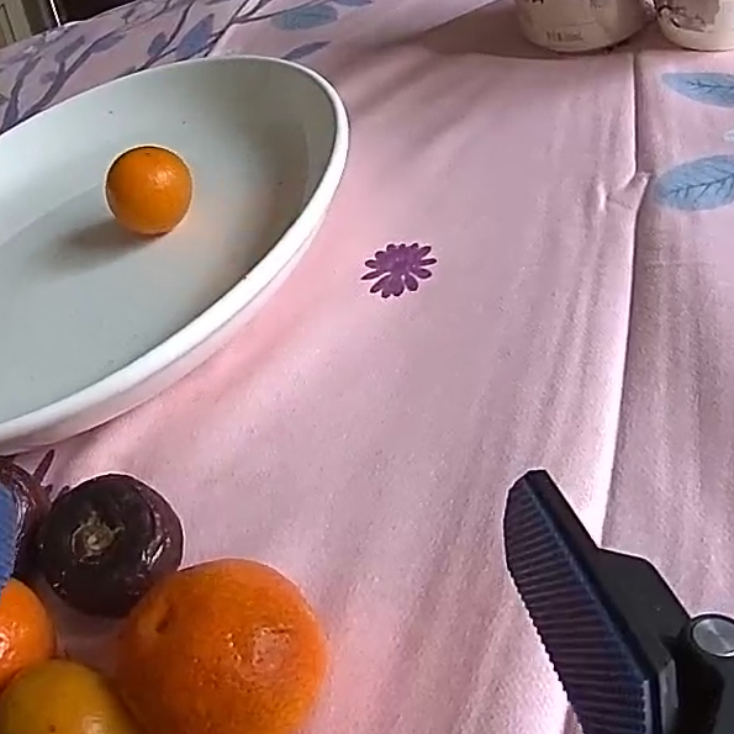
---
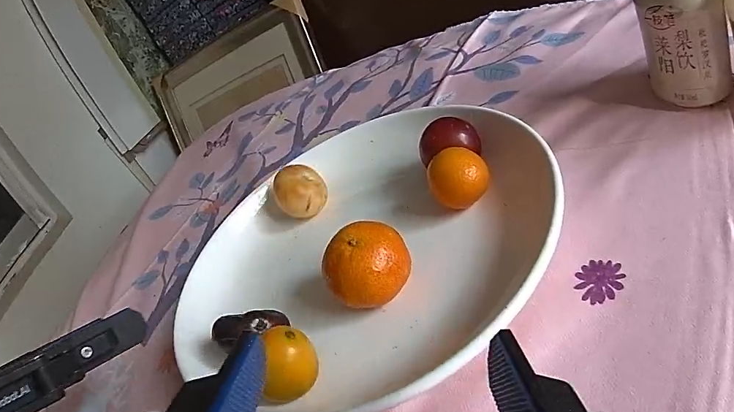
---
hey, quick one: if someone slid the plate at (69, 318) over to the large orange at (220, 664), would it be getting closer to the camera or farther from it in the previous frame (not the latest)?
closer

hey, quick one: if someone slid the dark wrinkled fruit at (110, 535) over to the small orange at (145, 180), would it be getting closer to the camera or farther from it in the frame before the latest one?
farther

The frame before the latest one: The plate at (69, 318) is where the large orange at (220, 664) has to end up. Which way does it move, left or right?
left

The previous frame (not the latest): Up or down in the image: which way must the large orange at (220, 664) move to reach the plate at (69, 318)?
up

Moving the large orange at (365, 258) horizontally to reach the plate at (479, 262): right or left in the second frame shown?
right

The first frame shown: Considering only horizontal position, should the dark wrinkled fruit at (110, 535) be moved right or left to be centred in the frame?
right

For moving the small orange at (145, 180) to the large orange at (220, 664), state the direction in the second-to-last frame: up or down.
down

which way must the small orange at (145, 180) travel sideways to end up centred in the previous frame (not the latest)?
right

